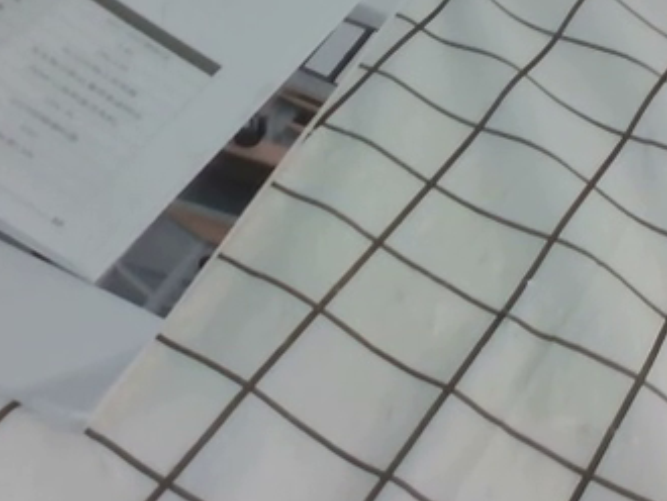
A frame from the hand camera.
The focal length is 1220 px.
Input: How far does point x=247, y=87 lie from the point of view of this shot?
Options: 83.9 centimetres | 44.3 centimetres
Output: 44.3 centimetres
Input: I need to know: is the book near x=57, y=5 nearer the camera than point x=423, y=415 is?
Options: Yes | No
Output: No
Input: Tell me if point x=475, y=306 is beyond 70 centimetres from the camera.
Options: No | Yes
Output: No
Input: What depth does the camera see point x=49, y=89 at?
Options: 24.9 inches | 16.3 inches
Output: 16.3 inches
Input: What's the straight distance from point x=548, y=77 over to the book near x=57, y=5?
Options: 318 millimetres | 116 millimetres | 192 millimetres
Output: 192 millimetres
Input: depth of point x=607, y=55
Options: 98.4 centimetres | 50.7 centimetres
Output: 50.7 centimetres
